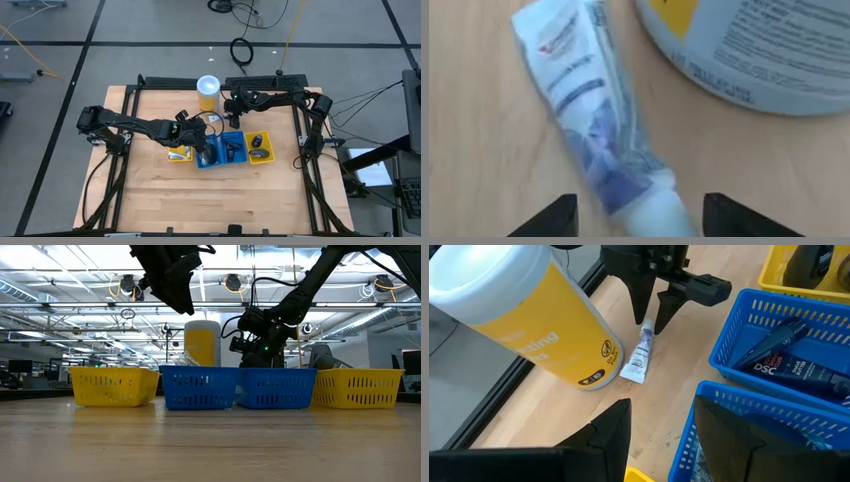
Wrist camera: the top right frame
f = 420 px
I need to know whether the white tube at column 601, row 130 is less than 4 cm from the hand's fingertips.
yes
